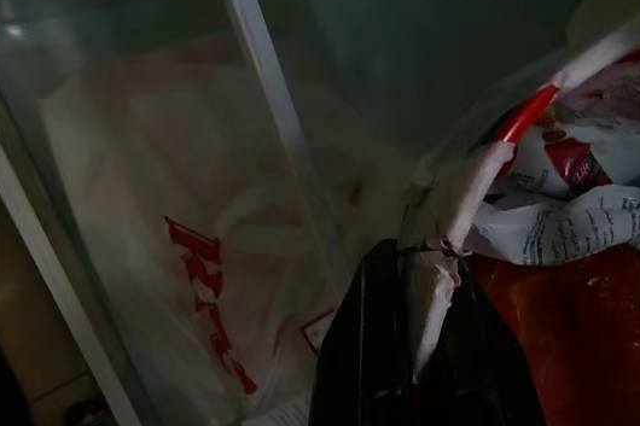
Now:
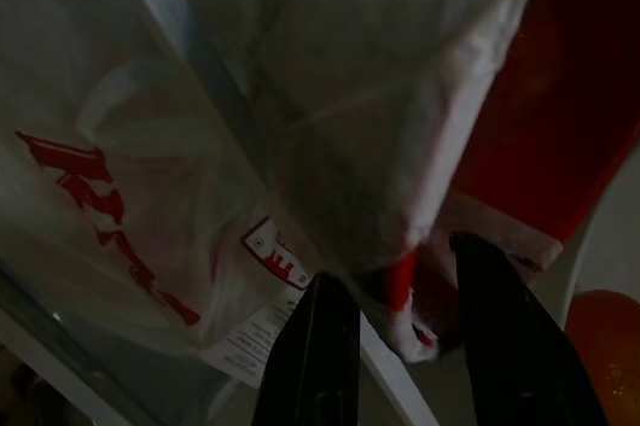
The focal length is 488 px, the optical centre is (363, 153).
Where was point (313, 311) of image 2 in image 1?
on the gripper
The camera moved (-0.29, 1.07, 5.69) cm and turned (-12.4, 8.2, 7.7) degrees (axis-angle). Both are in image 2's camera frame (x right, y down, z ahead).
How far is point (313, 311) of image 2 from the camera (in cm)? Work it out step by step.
Match in image 1: it moves with the camera, so can't triangulate
Estimated depth ≈ 8.0 cm
